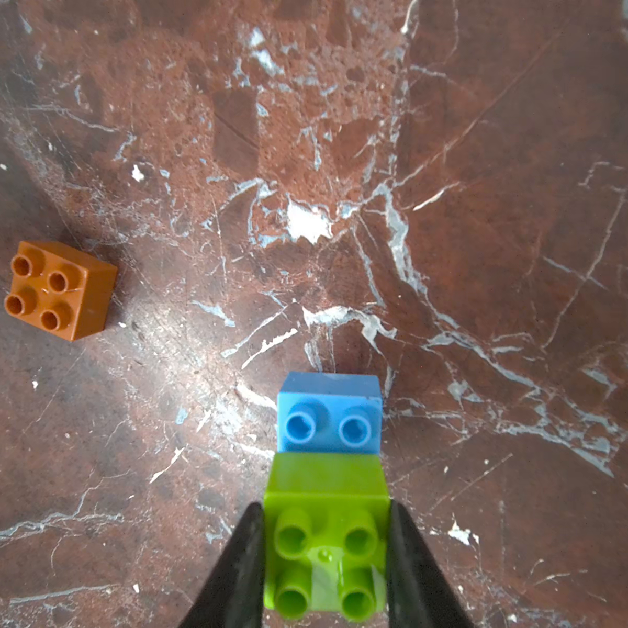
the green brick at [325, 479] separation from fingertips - 1.1 cm
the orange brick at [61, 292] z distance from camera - 14.5 cm
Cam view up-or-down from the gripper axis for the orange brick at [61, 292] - up
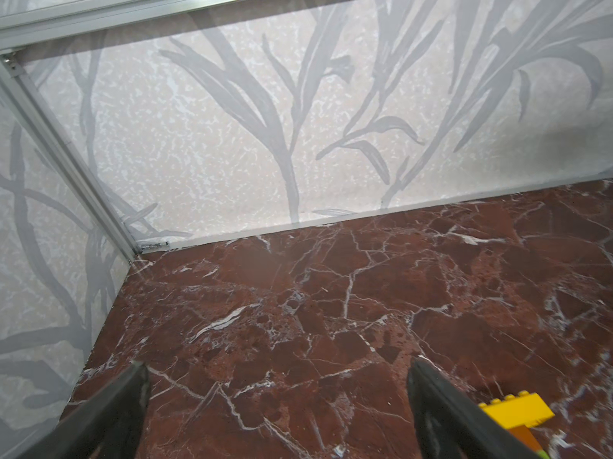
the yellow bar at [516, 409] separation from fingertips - 32.2 cm
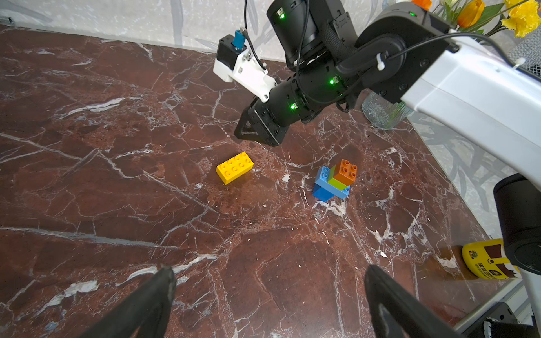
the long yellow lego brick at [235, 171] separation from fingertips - 26.7 cm
